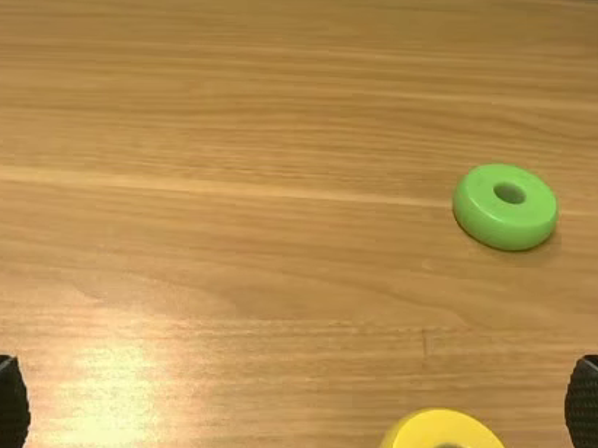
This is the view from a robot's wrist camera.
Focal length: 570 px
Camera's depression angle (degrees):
46°
